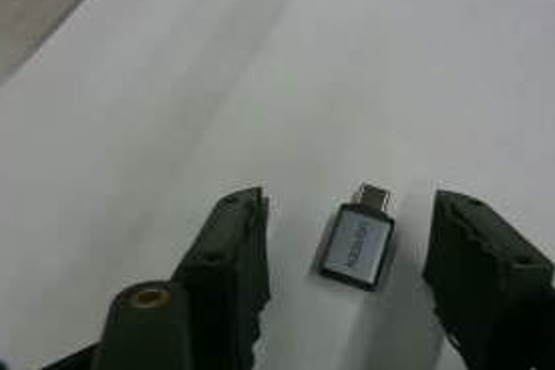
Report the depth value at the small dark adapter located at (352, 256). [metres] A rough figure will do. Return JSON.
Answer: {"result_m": 0.10}
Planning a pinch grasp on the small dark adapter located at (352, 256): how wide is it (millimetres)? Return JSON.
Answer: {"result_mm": 13}
